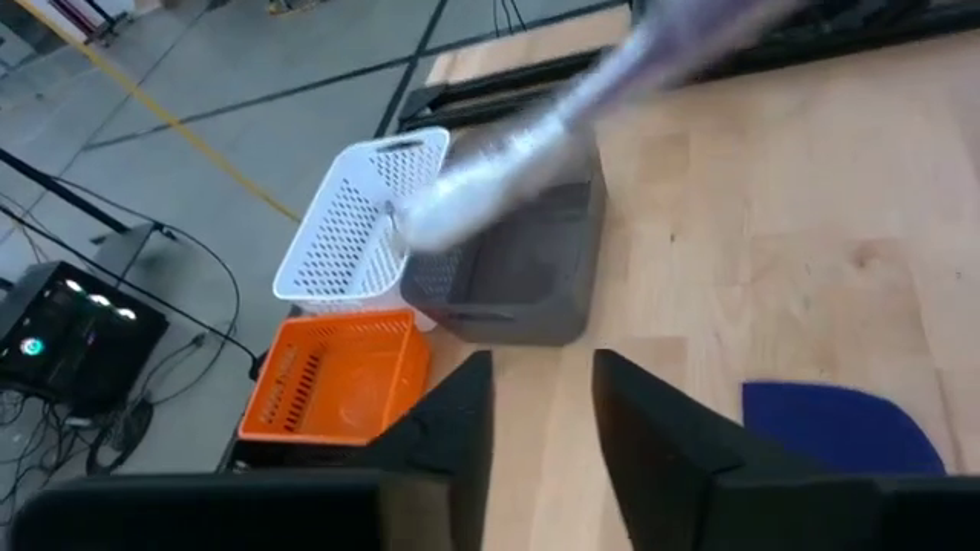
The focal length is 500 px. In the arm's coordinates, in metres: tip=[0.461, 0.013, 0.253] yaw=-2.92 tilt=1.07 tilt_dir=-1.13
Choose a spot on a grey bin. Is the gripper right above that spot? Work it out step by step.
Grey bin: pixel (501, 290)
Spot straight below the gripper: below the image
Error right in the image ≈ -0.102 m
Error up in the image ≈ 0.223 m
Image right, in the arm's axes = (cos(yaw), sin(yaw)) = (cos(-2.92), sin(-2.92)) = (-0.976, -0.220)
Image up, in the arm's axes = (-sin(yaw), cos(yaw)) = (0.220, -0.976)
Move = error right × image right + error up × image up = -0.102 × (-0.976, -0.220) + 0.223 × (0.220, -0.976) = (0.149, -0.195) m
New position = tip + move = (0.461, 0.013) + (0.149, -0.195) = (0.610, -0.182) m
Distance to move = √(0.149² + (-0.195)²) = 0.245 m
Lined up (within 0.02 m)? 0.245 ≥ 0.02, so no
